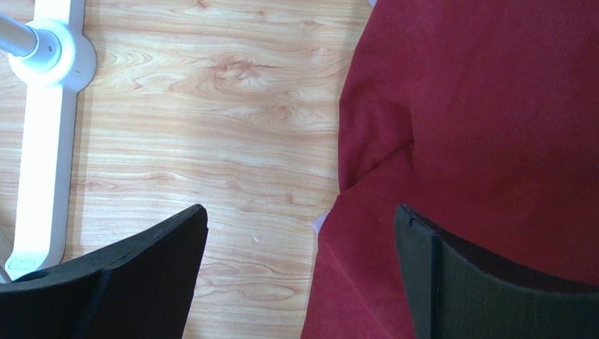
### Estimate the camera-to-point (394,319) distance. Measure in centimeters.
around 19.3 cm

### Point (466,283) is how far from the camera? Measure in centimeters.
around 7.8 cm

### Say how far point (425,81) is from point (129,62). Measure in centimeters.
around 25.6 cm

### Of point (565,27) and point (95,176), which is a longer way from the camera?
point (95,176)

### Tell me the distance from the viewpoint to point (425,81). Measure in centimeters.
around 21.3 cm

